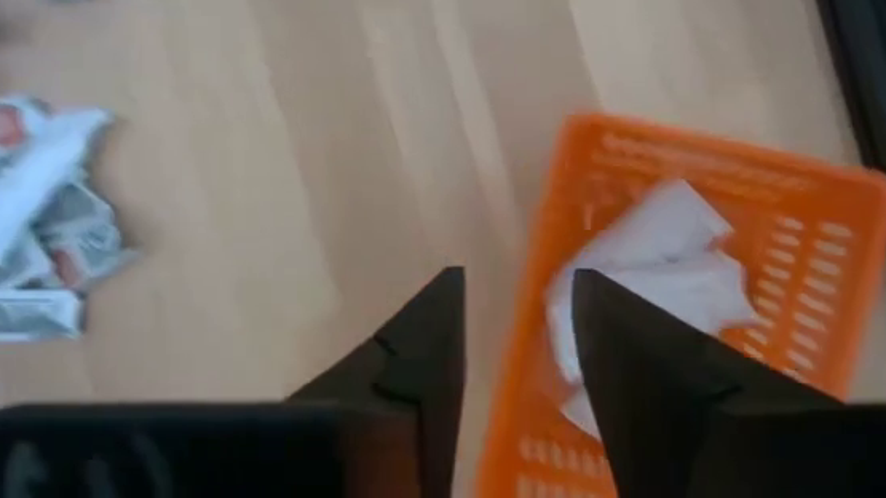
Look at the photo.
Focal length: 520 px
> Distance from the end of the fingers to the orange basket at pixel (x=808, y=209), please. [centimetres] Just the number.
15.1
